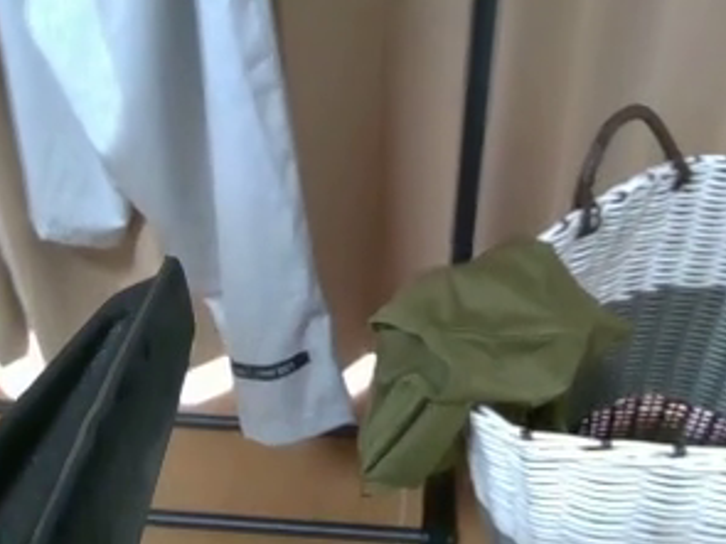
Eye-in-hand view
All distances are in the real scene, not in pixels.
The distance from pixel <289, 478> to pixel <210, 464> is 0.10 m.
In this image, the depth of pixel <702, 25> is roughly 0.84 m.
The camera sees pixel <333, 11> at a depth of 0.84 m.
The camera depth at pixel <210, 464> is 0.99 m.
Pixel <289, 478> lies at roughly 0.97 m from the camera.
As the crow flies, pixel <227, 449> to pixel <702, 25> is 0.74 m.
